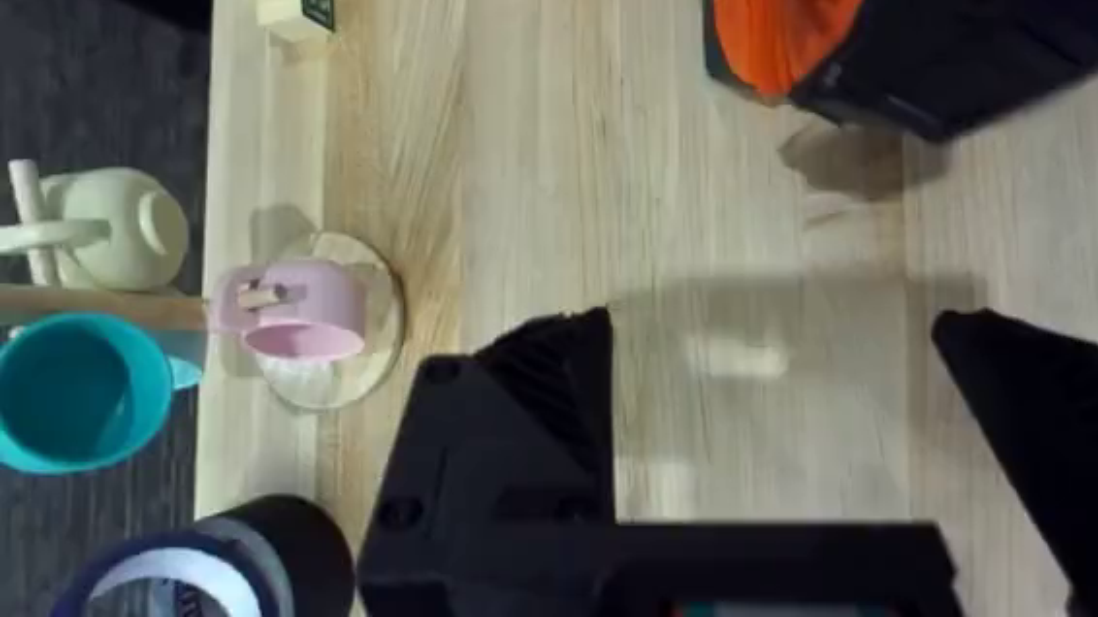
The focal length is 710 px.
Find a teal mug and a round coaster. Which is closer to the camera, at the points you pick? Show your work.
Teal mug: at (88, 383), depth: about 26.7 cm
Round coaster: at (317, 385), depth: about 40.2 cm
Compare the depths: 26.7 < 40.2
Closer: teal mug
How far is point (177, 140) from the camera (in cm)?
151.5
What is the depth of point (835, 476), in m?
0.330
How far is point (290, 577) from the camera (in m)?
0.356
